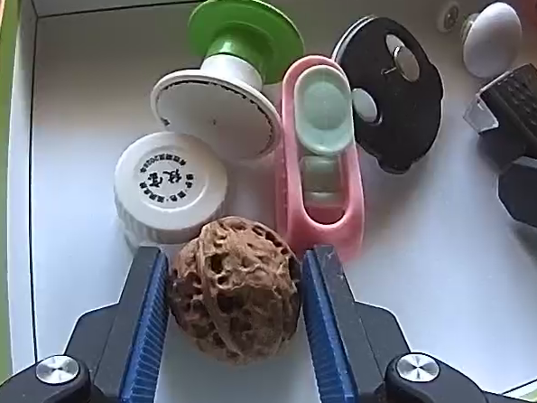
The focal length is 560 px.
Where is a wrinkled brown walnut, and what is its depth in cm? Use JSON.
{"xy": [234, 289], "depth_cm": 10.2}
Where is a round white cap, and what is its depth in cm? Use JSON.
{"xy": [171, 184], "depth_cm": 12.4}
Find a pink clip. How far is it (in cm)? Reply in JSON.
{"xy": [321, 171], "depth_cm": 12.5}
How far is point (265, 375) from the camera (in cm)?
11.9
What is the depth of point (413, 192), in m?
0.149
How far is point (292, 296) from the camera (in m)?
0.106
